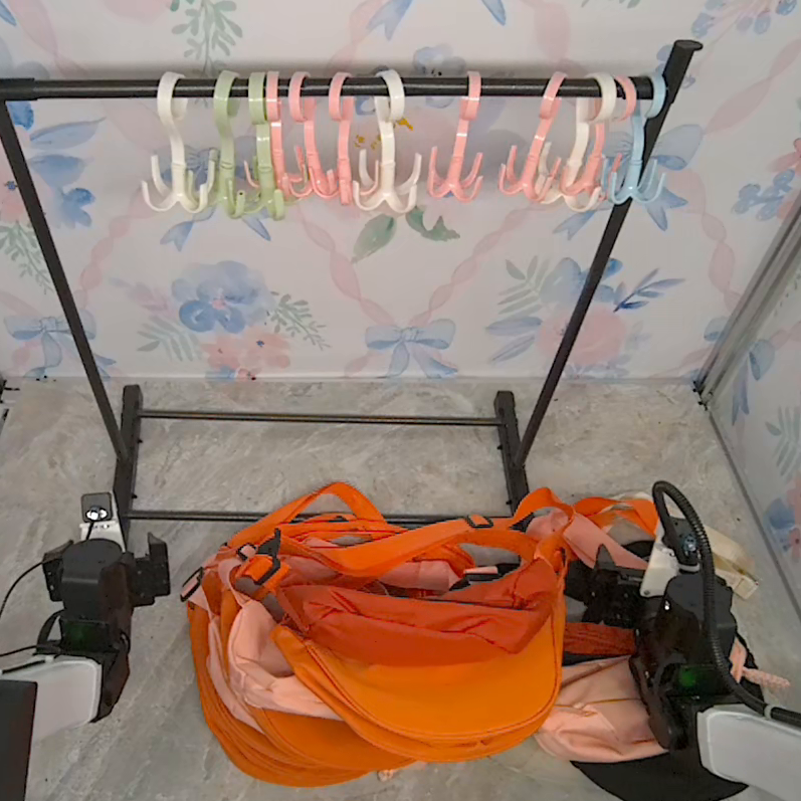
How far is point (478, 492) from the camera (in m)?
1.102
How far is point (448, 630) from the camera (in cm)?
71.6
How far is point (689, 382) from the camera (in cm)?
126.7
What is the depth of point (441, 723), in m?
0.679
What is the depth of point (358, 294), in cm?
114.3
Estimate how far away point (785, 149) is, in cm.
96.6
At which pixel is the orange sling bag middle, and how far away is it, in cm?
(262, 753), 83.2 cm
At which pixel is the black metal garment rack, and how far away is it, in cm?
(176, 456), 113.9 cm
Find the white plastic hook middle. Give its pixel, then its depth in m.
(389, 92), 0.665 m
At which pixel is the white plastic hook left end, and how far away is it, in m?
(187, 189), 0.735 m
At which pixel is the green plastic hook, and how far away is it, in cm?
(227, 88), 66.5 cm
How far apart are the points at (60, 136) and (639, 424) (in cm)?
93.9
